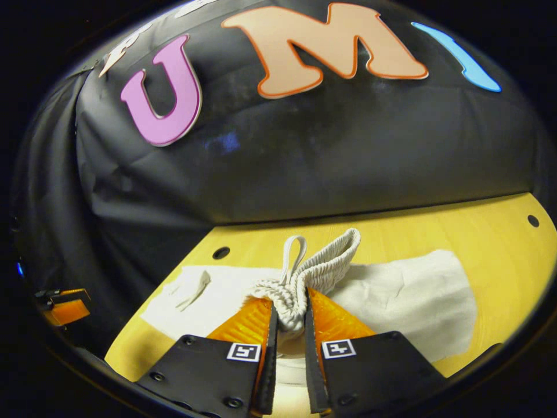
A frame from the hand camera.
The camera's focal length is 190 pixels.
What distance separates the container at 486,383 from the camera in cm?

I'd need a view that shows the container, and this one doesn't.

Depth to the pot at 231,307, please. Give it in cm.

I can't spot any pot.

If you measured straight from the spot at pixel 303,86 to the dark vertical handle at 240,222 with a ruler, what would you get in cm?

I can't see the dark vertical handle here.

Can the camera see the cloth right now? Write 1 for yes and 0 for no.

1

